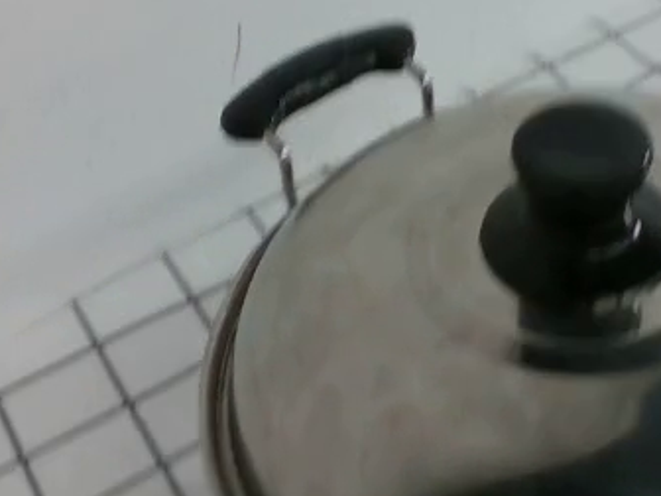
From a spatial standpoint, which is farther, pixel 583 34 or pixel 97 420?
pixel 583 34

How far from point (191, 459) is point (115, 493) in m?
0.03

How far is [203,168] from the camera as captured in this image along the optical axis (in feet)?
1.95

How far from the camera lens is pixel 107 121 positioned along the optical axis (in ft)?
1.79

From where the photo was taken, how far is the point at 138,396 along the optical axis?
20.66 inches

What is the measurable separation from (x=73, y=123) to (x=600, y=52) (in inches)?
12.38

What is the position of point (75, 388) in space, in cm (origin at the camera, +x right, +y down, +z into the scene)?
(-11.1, 6.1, 53.2)

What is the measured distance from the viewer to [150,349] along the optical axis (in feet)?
1.78

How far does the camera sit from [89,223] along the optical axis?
1.848 feet

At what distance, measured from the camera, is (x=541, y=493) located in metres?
0.29

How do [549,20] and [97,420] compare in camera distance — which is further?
[549,20]

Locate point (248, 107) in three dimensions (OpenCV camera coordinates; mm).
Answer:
(-29, -51, 430)

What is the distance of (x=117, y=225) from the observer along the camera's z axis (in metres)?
0.57

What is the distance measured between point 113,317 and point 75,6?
0.473 ft

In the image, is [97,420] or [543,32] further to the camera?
[543,32]

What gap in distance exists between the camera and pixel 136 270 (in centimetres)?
58.1

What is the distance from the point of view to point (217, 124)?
589mm

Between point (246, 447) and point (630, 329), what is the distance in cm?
11.4

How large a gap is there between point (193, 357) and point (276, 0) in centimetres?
17.7

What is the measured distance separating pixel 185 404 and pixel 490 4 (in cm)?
29.9

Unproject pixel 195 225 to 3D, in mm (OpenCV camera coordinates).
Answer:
(-68, -12, 605)
